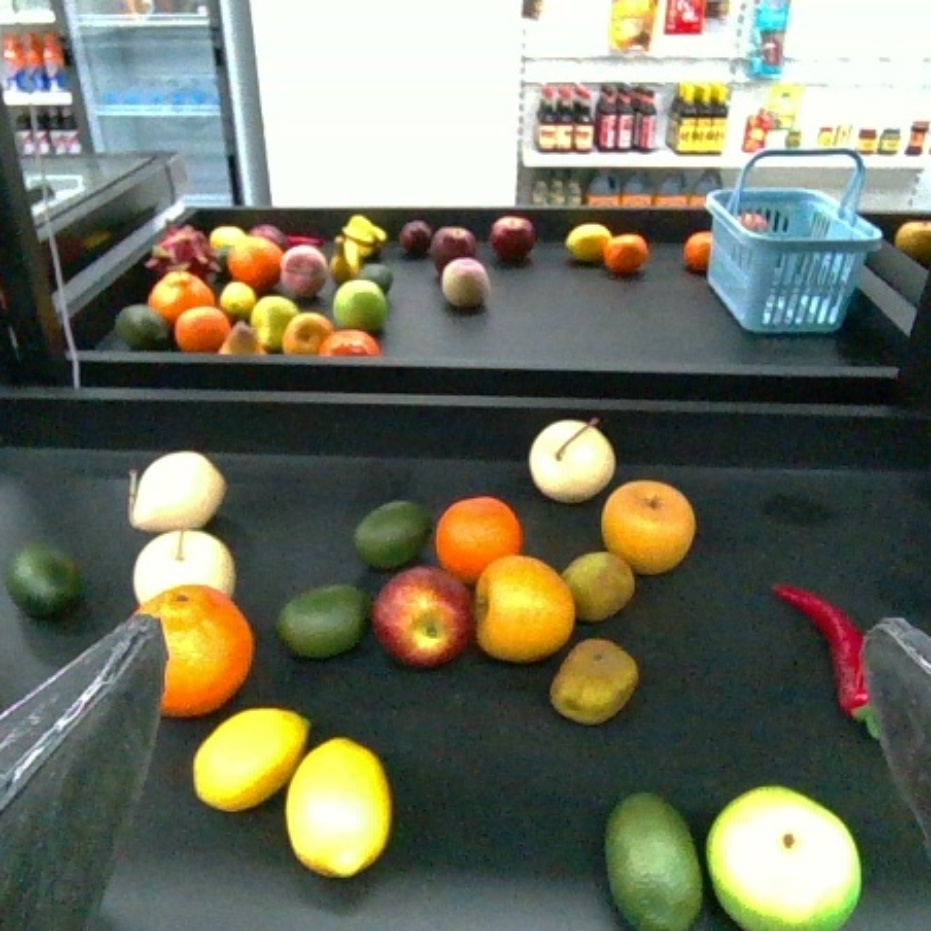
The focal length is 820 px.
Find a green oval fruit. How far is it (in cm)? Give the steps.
Location: (651, 866)
Endpoints: (606, 873), (700, 862)
Apparent span = sqrt((700 - 606)^2 + (873 - 862)^2) = 95 px
Physical span ≈ 5.6 cm
Distance from the camera = focal length * physical span / apparent span = 820 * 5.6 / 95 = 48.3 cm
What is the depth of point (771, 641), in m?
0.69
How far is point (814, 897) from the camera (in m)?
0.46
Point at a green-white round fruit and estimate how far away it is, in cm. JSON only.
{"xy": [781, 866], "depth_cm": 46.8}
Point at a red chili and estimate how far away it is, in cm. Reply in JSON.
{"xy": [845, 639], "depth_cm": 66.6}
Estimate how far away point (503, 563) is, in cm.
68.0
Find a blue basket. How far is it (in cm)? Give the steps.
Location: (785, 262)
Endpoints: (711, 242), (878, 242)
Apparent span = 878 - 711 = 167 px
Physical span ≈ 28.2 cm
Distance from the camera = focal length * physical span / apparent span = 820 * 28.2 / 167 = 138.5 cm
